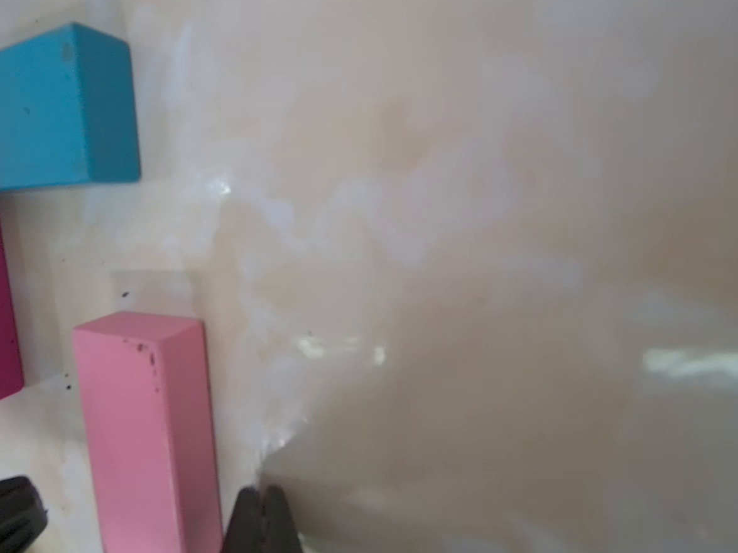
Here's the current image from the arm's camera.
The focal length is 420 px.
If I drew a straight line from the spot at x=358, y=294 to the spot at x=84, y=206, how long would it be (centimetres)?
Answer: 7.4 cm
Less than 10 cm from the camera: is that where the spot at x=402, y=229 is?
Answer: Yep
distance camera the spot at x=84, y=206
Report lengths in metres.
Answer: 0.095 m
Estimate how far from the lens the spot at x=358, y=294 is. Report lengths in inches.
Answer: 3.1 in
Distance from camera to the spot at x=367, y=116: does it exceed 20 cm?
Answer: Nope
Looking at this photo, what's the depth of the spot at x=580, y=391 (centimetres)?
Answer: 7.3 cm
